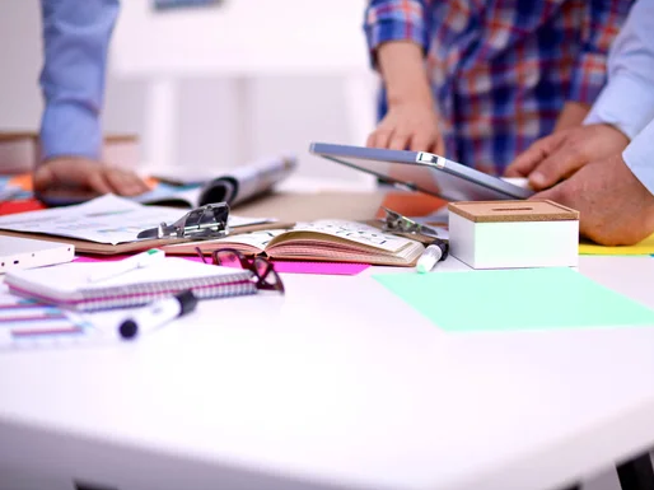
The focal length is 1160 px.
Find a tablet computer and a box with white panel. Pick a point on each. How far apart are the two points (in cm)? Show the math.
Tablet computer: at (423, 173), depth ≈ 115.7 cm
Box with white panel: at (513, 234), depth ≈ 98.2 cm
Difference across the image ≈ 9.5 cm
Depth difference = 115.7 - 98.2 = 17.5 cm
Straight-line distance = sqrt(difference across the image^2 + depth difference^2) = sqrt(9.5^2 + 17.5^2) = 19.9 cm
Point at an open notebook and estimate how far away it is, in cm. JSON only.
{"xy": [317, 243], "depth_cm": 101.7}
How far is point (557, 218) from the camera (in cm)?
98.3
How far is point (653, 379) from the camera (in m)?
0.732
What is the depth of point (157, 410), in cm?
69.7
